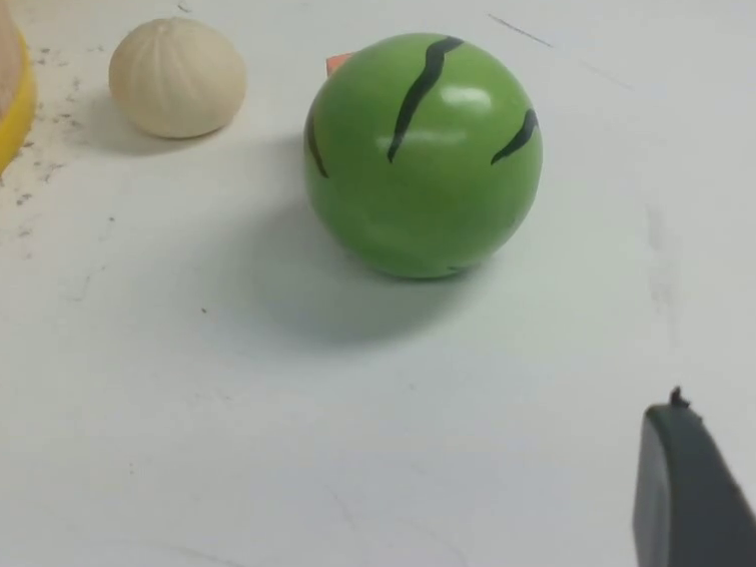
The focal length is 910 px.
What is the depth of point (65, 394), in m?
0.274
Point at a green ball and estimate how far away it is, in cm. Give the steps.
Location: (421, 133)
Edges: (423, 33), (423, 277)
Apparent size = 277 − 33 = 244 px
True size ≈ 7.4 cm
Distance = focal length × true size ÷ apparent size = 910 × 7.4 ÷ 244 = 27.6 cm
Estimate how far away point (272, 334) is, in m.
0.289
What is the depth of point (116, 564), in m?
0.233
